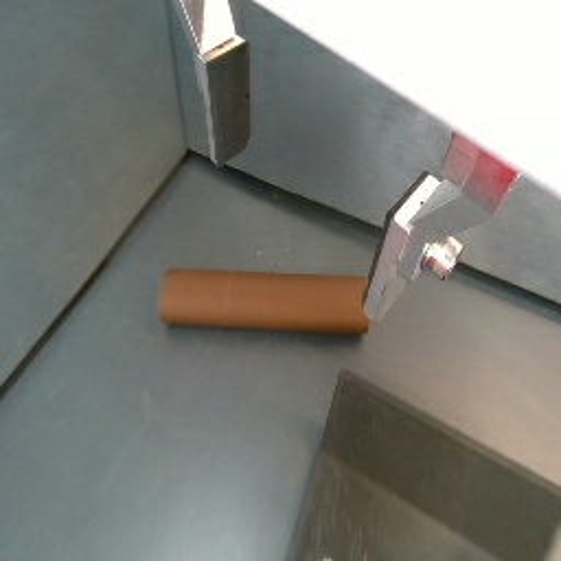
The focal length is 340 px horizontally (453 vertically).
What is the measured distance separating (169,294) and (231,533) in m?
0.124

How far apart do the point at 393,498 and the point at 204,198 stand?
0.242 metres

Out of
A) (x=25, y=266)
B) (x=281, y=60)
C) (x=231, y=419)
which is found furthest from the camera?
(x=281, y=60)

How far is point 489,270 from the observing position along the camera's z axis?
263 millimetres

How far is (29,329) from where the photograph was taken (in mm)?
247

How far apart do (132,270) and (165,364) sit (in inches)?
3.06

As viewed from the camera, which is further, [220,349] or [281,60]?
[281,60]

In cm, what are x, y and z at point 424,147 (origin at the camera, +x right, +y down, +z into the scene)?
(12.0, -8.1, 27.3)

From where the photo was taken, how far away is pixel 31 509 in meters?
0.204

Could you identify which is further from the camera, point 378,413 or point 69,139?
point 69,139

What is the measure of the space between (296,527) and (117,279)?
0.655ft

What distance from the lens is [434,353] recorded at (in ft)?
0.800

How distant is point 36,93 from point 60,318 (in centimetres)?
13.2

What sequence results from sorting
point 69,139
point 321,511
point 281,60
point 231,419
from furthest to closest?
1. point 281,60
2. point 69,139
3. point 231,419
4. point 321,511

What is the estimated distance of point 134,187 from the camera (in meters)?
0.307

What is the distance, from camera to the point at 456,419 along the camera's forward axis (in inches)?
8.71

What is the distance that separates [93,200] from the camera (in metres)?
0.283

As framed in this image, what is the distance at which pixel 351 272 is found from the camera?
280mm

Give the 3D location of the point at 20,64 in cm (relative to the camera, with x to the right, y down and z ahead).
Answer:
(-19.0, -12.3, 25.6)

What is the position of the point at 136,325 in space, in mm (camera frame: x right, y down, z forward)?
(-105, 24, 262)

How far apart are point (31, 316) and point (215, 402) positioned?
0.475ft

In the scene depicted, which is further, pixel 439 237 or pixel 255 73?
pixel 255 73

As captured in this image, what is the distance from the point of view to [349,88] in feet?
0.952
